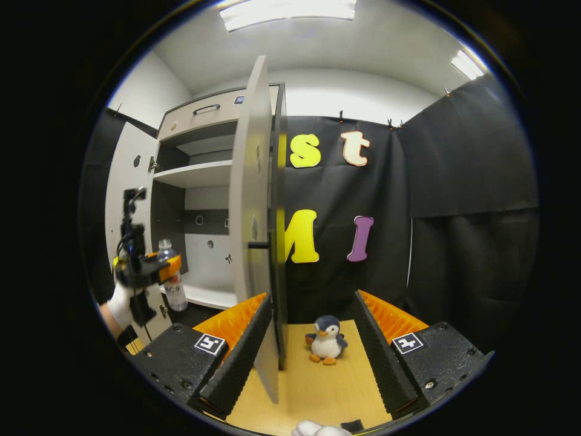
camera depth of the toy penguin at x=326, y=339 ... 495 millimetres.
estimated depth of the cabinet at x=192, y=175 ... 563 millimetres.
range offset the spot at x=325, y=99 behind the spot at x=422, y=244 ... 178 millimetres.
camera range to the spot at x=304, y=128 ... 1094 millimetres.
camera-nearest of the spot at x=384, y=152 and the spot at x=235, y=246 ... The spot at x=235, y=246.
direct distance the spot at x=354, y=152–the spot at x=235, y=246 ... 1129 millimetres.
